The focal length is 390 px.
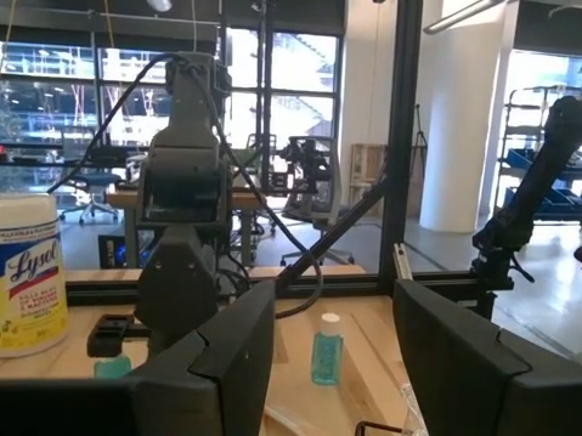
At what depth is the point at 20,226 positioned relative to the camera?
1.603ft

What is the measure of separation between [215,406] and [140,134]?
4535mm

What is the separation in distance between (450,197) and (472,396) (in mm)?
4891

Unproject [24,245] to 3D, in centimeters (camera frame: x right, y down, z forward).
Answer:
(-33.1, 3.5, 49.5)

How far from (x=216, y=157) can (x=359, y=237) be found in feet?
12.173

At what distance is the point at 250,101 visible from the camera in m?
4.094

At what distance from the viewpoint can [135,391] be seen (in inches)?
1.37

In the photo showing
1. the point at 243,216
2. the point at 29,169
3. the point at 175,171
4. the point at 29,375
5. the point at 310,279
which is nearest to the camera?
the point at 175,171

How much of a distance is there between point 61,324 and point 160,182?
1.127 ft

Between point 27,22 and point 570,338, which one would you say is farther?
point 27,22

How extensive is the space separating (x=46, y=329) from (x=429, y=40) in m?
4.945

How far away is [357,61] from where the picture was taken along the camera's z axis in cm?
464.0

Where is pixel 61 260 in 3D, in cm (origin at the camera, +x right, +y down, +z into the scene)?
(-31.9, 5.9, 55.3)

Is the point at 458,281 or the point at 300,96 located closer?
the point at 458,281

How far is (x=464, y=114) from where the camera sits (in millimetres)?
4342

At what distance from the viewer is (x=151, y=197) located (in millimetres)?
355

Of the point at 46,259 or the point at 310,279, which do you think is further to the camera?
the point at 310,279

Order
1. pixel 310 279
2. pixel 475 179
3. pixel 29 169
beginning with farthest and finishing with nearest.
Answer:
pixel 475 179 > pixel 29 169 > pixel 310 279

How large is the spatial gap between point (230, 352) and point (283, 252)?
11.706 feet

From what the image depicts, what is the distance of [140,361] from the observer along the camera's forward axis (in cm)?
53.1

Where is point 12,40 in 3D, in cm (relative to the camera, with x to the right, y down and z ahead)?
(-287.9, -183.8, 413.8)

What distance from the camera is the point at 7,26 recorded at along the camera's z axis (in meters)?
4.069

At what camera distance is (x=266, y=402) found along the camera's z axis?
45.7 cm
